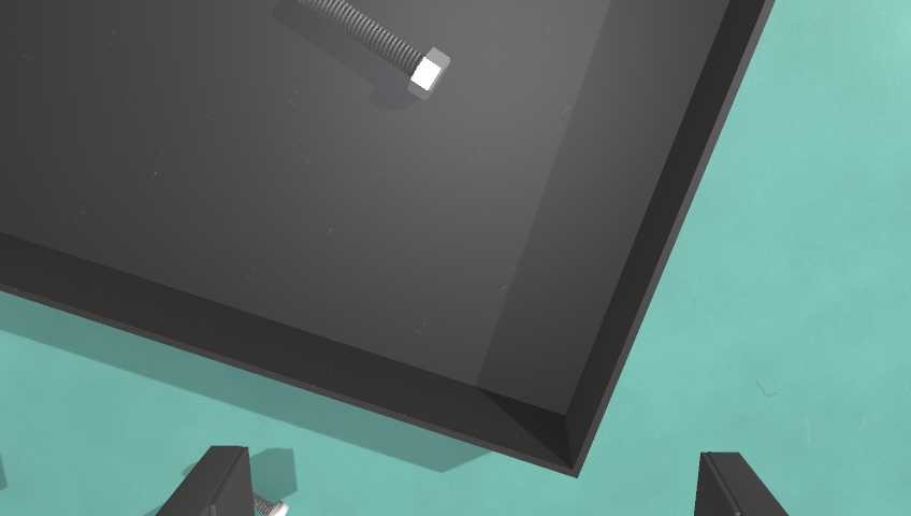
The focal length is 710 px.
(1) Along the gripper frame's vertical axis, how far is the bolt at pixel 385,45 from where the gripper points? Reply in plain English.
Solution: Should be 8.2 centimetres up.
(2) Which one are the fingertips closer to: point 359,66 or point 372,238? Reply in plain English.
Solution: The nearer one: point 372,238.
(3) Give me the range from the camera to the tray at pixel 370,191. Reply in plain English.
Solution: It's roughly 22.4 centimetres from the lens.
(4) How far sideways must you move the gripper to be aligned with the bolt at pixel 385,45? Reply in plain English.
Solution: From here, 2.6 centimetres left.
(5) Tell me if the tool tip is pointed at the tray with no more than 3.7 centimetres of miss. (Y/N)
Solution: N
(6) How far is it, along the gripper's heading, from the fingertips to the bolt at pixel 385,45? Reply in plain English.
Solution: Approx. 9.1 centimetres.
